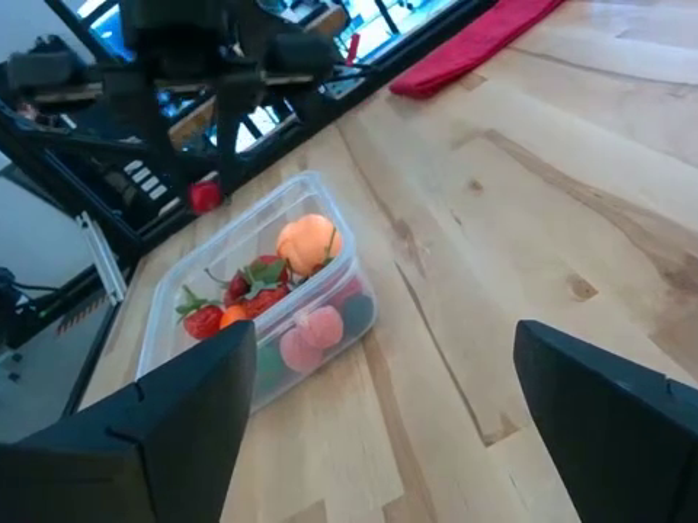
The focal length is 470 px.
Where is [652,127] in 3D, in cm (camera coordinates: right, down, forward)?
(19.7, -8.7, 30.3)

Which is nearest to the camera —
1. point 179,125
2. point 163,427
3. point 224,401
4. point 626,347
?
point 163,427

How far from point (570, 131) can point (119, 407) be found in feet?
1.19

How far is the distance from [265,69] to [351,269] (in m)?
0.14

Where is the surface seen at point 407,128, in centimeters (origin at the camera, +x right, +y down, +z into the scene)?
(6.5, -14.6, 52.2)

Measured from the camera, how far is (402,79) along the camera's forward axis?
60.2cm

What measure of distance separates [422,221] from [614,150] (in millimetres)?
141

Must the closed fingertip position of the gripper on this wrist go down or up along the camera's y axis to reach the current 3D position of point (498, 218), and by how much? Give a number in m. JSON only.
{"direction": "up", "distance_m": 0.048}

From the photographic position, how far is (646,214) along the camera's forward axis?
10.12 inches

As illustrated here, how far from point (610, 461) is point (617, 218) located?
228mm

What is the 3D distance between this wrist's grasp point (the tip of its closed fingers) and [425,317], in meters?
0.19

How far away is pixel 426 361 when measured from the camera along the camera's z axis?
272mm

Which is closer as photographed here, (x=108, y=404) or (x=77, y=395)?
(x=108, y=404)

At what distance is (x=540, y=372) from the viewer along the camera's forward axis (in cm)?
9.6

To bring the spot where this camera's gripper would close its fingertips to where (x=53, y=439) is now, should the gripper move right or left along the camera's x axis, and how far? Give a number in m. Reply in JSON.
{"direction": "left", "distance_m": 0.048}

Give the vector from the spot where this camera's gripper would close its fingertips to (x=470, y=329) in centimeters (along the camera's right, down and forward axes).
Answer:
(5.7, 2.0, 16.1)

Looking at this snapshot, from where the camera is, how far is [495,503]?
19.6 cm

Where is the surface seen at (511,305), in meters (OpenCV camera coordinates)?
(0.091, 0.025, 0.266)

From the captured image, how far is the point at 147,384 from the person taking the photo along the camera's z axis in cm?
7.3

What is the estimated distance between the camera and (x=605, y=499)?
0.08 metres

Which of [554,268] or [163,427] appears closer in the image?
[163,427]

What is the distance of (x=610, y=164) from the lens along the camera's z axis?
301mm

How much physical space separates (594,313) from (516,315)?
1.55 inches

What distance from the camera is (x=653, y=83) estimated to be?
0.33 meters

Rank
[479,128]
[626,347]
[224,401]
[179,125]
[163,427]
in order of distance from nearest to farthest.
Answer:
[163,427], [224,401], [626,347], [479,128], [179,125]

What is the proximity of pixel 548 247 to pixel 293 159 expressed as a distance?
1.518ft

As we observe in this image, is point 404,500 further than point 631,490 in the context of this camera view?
Yes
